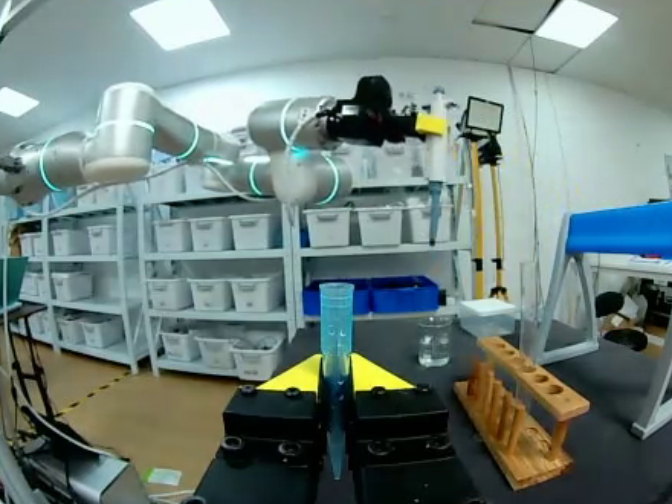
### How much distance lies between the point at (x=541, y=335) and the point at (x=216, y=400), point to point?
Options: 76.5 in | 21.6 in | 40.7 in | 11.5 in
76.5 in

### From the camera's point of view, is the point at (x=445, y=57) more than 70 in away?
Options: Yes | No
Yes

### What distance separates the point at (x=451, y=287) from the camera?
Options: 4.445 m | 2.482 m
2.482 m

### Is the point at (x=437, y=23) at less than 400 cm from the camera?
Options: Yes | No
Yes

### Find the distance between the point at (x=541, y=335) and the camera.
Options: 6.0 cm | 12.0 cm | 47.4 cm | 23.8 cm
47.4 cm

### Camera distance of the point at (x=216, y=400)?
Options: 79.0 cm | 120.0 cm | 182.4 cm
182.4 cm

